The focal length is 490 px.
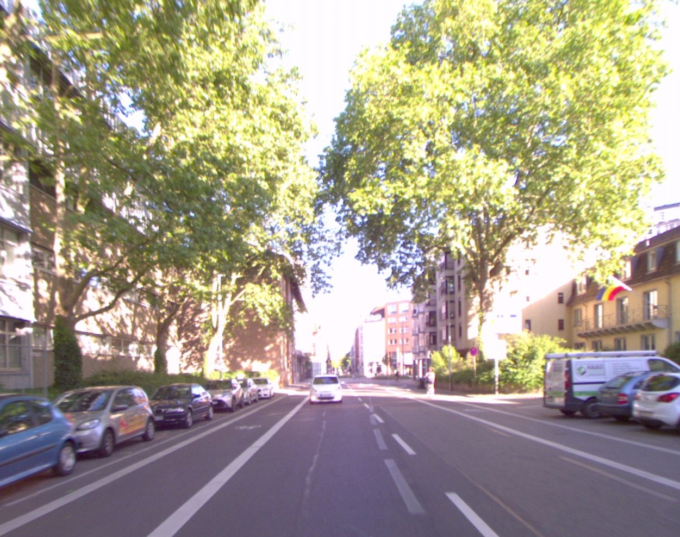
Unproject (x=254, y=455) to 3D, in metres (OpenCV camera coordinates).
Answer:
(-1.79, 3.86, 9.67)

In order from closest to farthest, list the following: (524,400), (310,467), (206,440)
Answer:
1. (310,467)
2. (206,440)
3. (524,400)

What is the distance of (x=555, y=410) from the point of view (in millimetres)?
15653

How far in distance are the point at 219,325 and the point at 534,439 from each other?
31.5 meters

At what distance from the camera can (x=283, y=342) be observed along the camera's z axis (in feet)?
165

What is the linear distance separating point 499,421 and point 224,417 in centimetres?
1057

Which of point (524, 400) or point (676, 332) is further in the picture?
point (676, 332)

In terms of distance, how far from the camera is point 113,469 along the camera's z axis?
866cm

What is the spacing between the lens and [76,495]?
6.84m

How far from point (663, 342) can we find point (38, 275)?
128ft

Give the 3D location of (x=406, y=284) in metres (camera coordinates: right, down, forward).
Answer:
(6.36, 1.77, 48.73)

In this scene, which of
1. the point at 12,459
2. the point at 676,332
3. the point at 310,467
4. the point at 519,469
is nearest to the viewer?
the point at 12,459

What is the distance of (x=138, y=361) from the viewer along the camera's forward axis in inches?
1331

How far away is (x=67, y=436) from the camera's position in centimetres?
787

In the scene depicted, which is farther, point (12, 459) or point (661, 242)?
point (661, 242)

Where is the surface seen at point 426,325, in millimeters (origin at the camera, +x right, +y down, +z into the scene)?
(12339, 8362, 70734)

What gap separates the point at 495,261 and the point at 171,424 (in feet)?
86.6

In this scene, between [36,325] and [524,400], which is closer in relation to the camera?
[36,325]

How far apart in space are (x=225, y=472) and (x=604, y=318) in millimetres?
41083

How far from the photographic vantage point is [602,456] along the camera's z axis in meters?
8.94

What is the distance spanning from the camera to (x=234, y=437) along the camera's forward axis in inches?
504

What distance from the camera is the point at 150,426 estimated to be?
39.3ft

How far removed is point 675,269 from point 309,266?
26.4 meters
